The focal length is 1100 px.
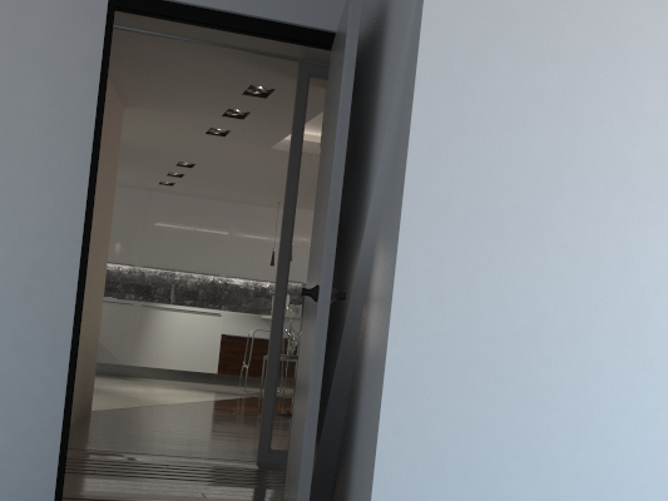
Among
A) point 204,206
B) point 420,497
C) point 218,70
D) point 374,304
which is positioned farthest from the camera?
point 204,206

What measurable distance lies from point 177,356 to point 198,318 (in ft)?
1.88

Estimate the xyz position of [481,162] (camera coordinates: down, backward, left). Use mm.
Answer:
(-254, -3199, -430)

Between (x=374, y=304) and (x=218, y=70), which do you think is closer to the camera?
(x=374, y=304)

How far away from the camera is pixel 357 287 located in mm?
3925

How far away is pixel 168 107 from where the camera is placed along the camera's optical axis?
8.98 meters

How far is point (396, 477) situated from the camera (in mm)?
3116

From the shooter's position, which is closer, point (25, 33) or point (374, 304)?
point (374, 304)

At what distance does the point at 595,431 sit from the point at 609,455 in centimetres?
8

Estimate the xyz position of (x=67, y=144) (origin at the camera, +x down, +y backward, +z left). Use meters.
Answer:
(-0.41, -4.40, 1.04)

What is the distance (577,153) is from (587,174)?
0.07 metres

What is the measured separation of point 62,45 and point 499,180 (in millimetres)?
2044

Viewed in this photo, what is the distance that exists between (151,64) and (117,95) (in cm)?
125

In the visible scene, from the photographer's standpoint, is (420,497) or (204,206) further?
(204,206)

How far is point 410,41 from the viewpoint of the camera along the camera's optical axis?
3435 mm

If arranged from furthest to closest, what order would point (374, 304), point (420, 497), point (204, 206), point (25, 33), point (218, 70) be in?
point (204, 206) > point (218, 70) > point (25, 33) > point (374, 304) > point (420, 497)

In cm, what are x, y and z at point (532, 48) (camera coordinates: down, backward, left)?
(-59, -324, -58)

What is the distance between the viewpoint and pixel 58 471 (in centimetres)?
435

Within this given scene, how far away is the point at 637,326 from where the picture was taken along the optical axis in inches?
127

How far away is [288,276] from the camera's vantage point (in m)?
6.86

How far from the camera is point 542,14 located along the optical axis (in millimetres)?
3246

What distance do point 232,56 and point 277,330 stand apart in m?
1.75

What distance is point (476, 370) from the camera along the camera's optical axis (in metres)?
3.16
